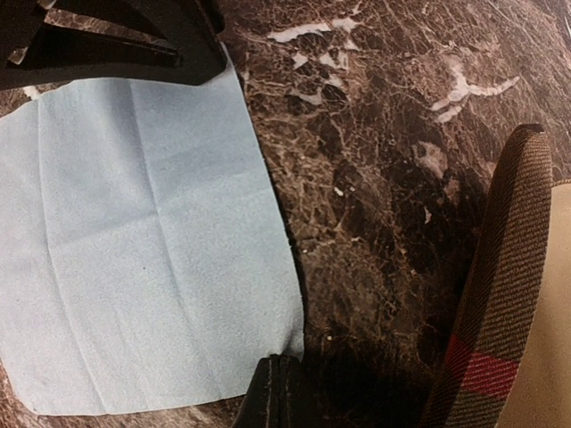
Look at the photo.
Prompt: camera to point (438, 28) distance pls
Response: Approx. 0.113 metres.

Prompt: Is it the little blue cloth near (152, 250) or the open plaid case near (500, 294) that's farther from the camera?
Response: The little blue cloth.

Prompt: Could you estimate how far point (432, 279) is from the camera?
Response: Approx. 0.102 metres.

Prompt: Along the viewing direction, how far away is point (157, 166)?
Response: Approx. 0.100 metres.

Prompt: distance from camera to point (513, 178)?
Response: Approx. 0.059 metres.

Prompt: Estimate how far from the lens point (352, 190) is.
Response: Approx. 0.103 metres.

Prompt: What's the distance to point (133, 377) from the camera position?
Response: Approx. 0.093 metres.

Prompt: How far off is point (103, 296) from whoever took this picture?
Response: Approx. 0.095 metres.

